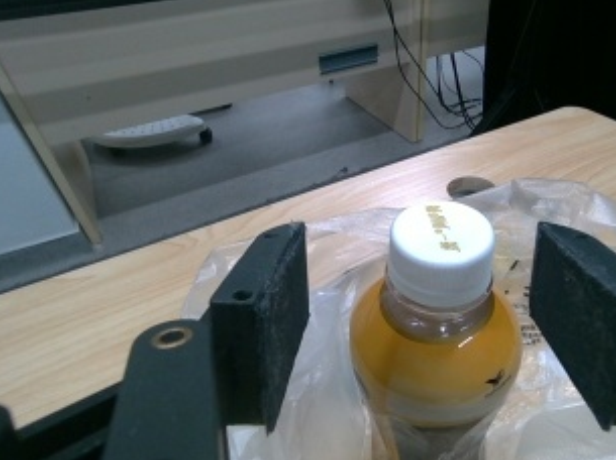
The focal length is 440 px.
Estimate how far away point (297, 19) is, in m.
1.276
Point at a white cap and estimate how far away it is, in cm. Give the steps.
Location: (443, 239)
Opposite edges: (437, 305), (444, 202)
Span in pixels = sqrt((444 - 437)^2 + (305 - 202)^2) = 103 px
True span: about 3.1 cm
Distance = focal length * true span / span in pixels = 440 * 3.1 / 103 = 13.2 cm
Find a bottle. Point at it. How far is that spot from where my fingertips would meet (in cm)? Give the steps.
Where the fingertips would meet: pixel (411, 259), depth: about 11.4 cm
Bottle: pixel (435, 325), depth: about 12.7 cm
Ahead = object depth - fingertip depth = 12.7 - 11.4 = 1.3 cm
Right of the fingertips: about 0.8 cm
Down from the fingertips: about 2.0 cm
Total distance = sqrt(ahead^2 + right^2 + down^2) = sqrt(1.3^2 + 0.8^2 + 2.0^2) = 2.5 cm
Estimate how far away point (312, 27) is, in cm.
131.0
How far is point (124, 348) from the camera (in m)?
0.296
